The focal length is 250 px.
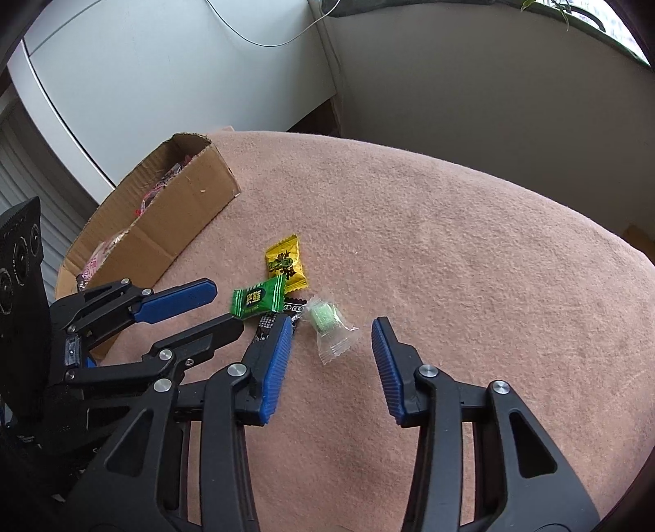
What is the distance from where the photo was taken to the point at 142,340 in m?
0.17

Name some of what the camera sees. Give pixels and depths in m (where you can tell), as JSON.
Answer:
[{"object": "green packet", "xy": [257, 302], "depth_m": 0.155}, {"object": "black packet", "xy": [268, 321]}, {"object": "yellow packet", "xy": [285, 264], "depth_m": 0.167}, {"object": "clear-wrapped green candy", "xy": [329, 325]}]

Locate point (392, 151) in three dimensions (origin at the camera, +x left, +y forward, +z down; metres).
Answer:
(-0.060, 0.218, -0.101)

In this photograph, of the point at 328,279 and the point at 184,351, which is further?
the point at 328,279

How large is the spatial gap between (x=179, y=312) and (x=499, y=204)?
24.0 centimetres

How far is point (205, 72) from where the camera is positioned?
0.34 m

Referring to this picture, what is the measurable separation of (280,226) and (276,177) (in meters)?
0.07

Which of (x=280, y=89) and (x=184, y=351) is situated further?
(x=280, y=89)

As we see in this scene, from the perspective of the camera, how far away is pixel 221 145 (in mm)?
329

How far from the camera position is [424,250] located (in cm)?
15.5

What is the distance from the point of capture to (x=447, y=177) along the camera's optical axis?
183mm

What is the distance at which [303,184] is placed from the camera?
22.1 cm

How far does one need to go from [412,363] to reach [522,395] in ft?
0.28

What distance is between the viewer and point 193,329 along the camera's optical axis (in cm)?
11.5

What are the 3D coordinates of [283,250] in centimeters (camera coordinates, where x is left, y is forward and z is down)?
(3.3, 18.1, -0.6)

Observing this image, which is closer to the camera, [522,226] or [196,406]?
[196,406]

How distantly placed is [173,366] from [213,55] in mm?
526

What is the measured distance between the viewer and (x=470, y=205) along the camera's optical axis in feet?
0.54
